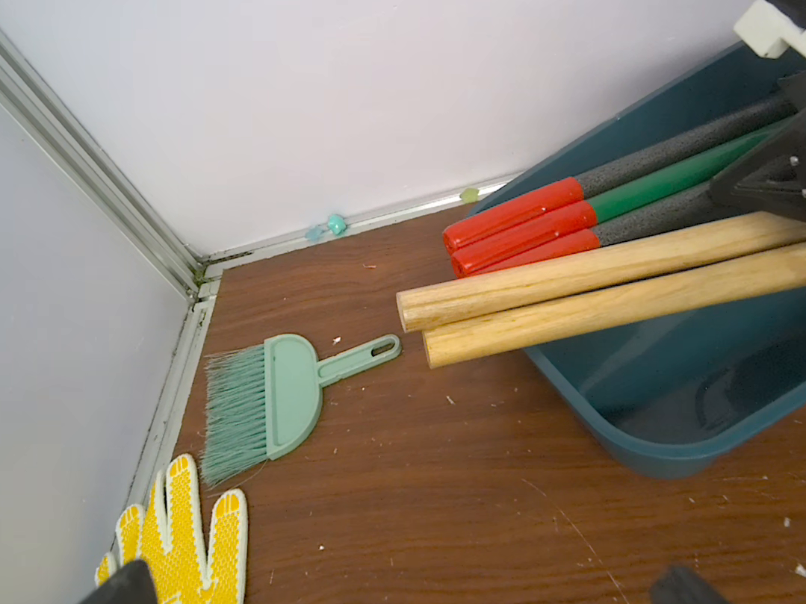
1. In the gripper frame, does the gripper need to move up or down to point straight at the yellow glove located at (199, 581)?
down
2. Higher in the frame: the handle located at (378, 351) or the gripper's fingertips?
the handle located at (378, 351)
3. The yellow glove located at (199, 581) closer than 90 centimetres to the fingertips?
yes
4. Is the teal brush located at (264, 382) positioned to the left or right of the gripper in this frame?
left
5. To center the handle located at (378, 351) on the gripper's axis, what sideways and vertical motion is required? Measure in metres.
left: 0.016 metres; down: 0.163 metres
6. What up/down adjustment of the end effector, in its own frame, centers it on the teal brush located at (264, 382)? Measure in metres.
down: 0.194 metres
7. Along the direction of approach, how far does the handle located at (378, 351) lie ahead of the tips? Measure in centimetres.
31.8 centimetres
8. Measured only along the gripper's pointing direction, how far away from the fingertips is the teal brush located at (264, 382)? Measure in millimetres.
316 millimetres
